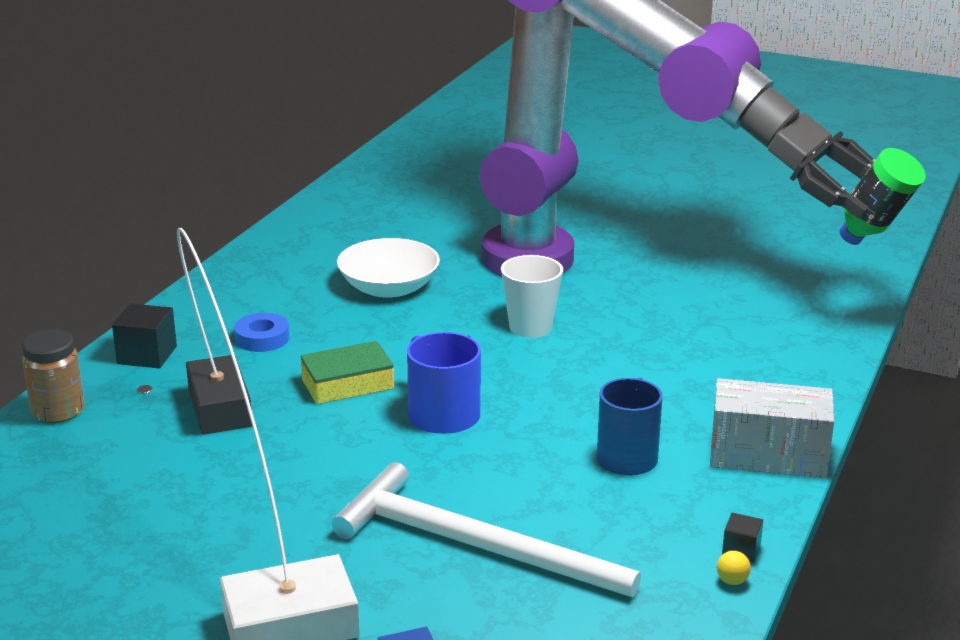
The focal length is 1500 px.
width of the mug at pixel (x=629, y=426)? Use metres. Just the number.
0.06
distance from camera to the cup at pixel (x=531, y=293)? Use metres. Just the number.
1.84
Please work out how wide the cup at pixel (x=531, y=293) is. Use metres. Just the number.
0.06
how big is the mug at pixel (x=629, y=426) lengthwise
Use metres. Just the number.
0.11
Before I do anything, I need to know how wide the box at pixel (x=772, y=428) is. Use metres. Just the number.
0.13
Along whichever side is longest, how long is the sponge at pixel (x=347, y=372)? Use metres. Just the number.
0.10
How long is the cup at pixel (x=531, y=293) from one end to the other? Use metres. Just the number.
0.11
